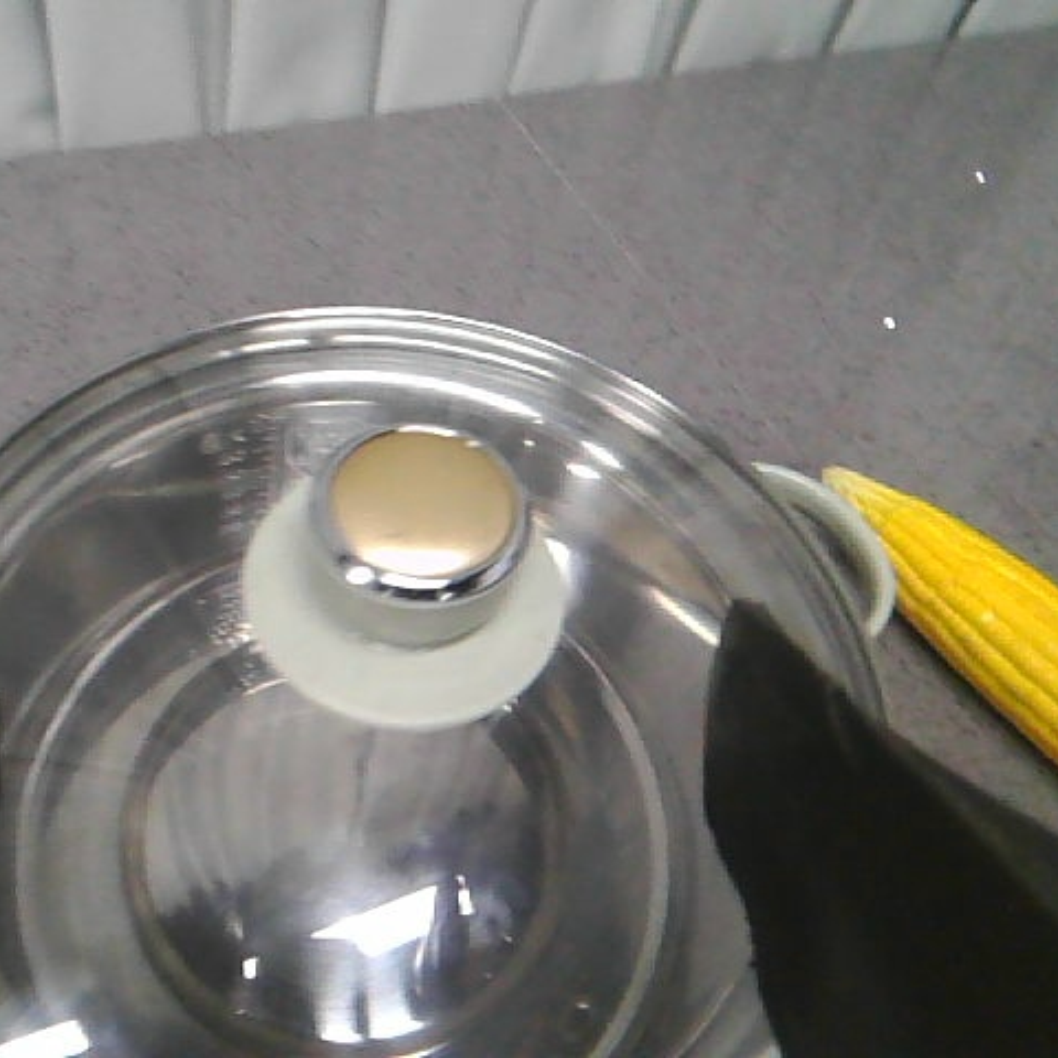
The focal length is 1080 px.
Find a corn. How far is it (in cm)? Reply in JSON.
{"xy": [1001, 622], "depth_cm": 41.0}
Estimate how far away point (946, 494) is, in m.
0.503
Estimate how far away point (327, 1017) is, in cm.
28.0
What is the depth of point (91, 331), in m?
0.515
